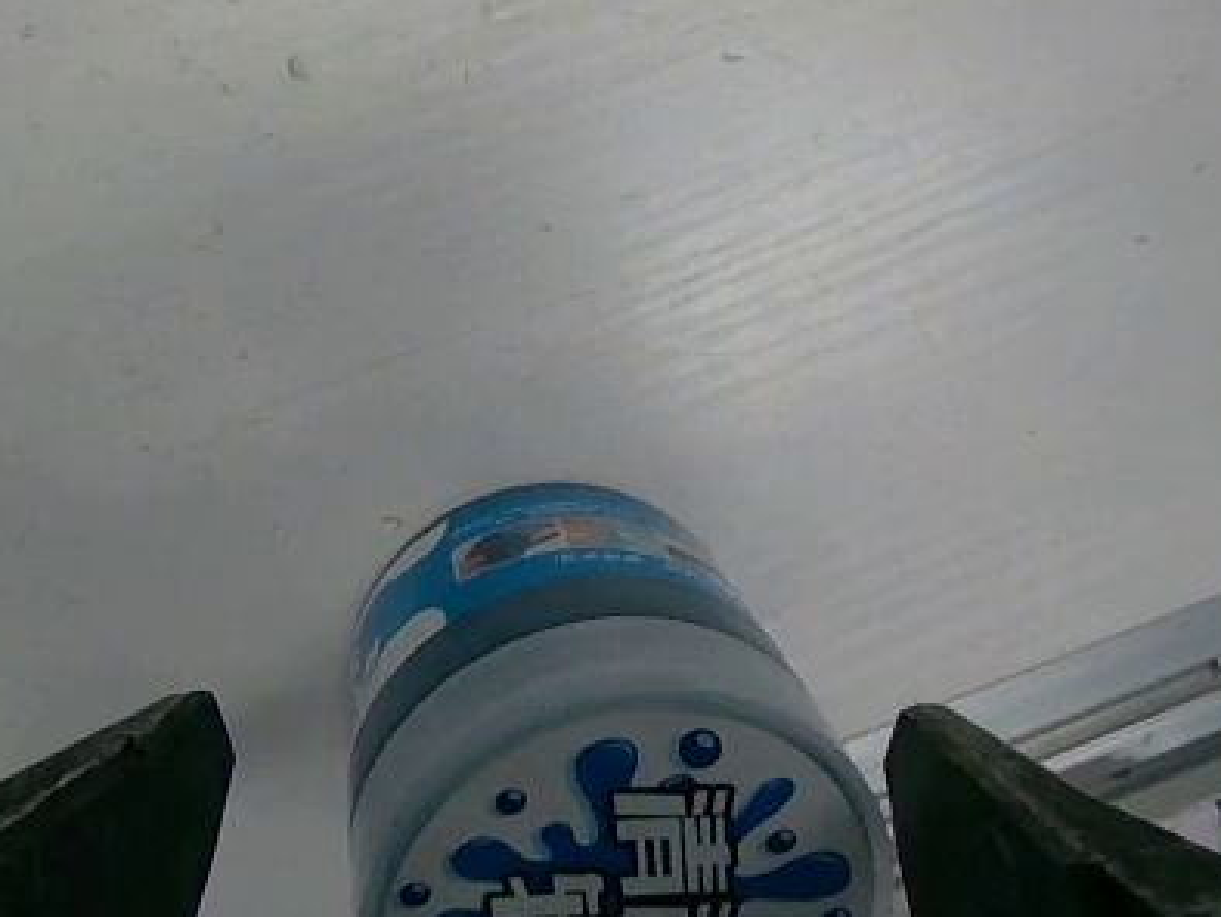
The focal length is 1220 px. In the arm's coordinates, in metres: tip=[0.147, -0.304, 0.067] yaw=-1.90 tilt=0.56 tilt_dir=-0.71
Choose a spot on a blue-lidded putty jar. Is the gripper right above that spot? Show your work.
Blue-lidded putty jar: at (624, 859)
Where the gripper would land: (552, 727)
Gap right in the picture ≈ 0.005 m
Gap up in the picture ≈ -0.008 m
Picture right, in the arm's axes = (cos(yaw), sin(yaw)) = (cos(-1.90), sin(-1.90)) = (-0.323, -0.946)
Picture up, in the arm's axes = (-sin(yaw), cos(yaw)) = (0.946, -0.323)
Move = gap right · picture right + gap up · picture up = 0.005 · (-0.323, -0.946) + (-0.008) · (0.946, -0.323) = (-0.009, -0.002) m
New position = tip + move = (0.147, -0.304) + (-0.009, -0.002) = (0.138, -0.306) m
Length of the move = √((-0.009)² + (-0.002)²) = 0.009 m
Lined up (within 0.02 m)? 0.009 < 0.02, so yes
